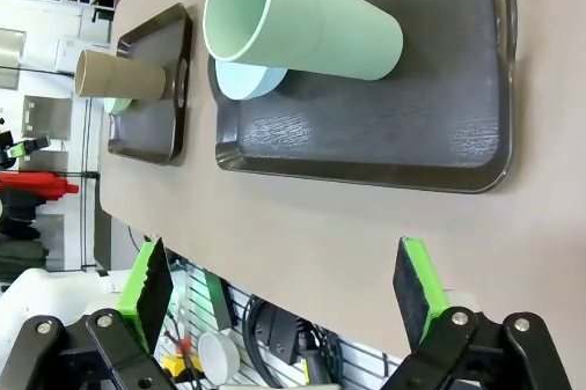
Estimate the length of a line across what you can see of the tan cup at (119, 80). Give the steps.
Physical size ≈ 7.0 cm
Edge pixels: (119, 98), (121, 58)
Size in pixels = √((121 - 119)² + (98 - 58)²) = 40 px
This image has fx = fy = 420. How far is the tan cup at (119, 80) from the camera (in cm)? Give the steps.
Distance = focal length · physical size / size in pixels = 420 · 7.0 / 40 = 73.5 cm
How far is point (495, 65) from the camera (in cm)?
29.3
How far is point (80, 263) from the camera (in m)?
3.629
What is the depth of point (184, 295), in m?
0.958
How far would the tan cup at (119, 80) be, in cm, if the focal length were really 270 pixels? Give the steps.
Distance = focal length · physical size / size in pixels = 270 · 7.0 / 40 = 47.2 cm
